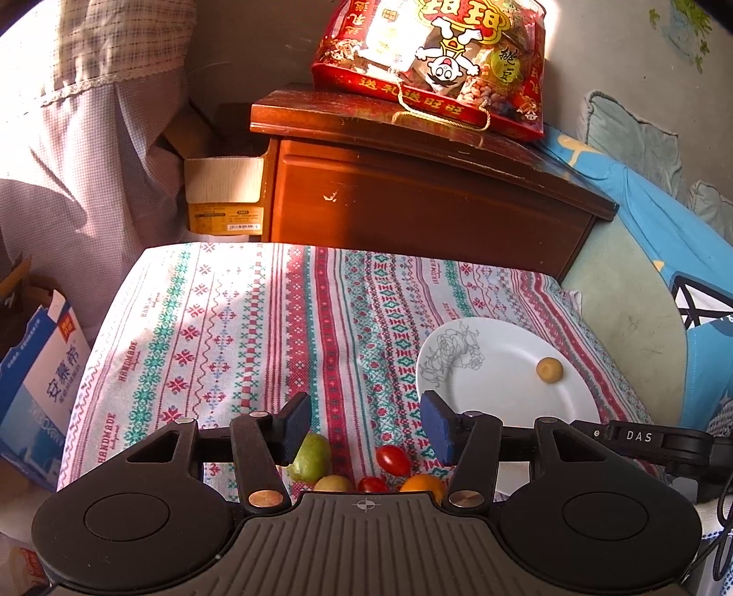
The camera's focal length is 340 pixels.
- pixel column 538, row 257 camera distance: 17.7 inches
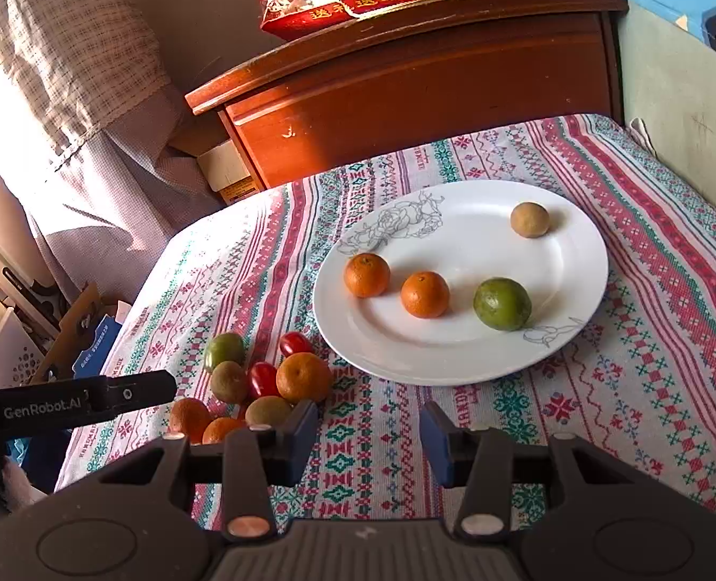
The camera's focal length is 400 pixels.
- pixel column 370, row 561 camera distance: 1.8 inches
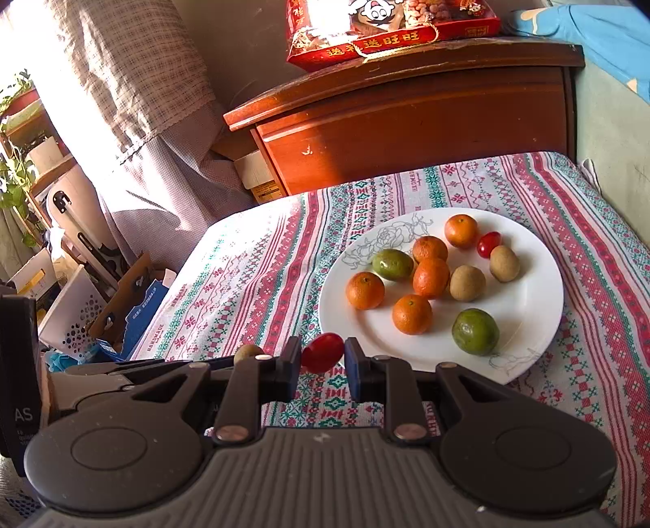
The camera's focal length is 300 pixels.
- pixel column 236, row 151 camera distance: 24.5 inches
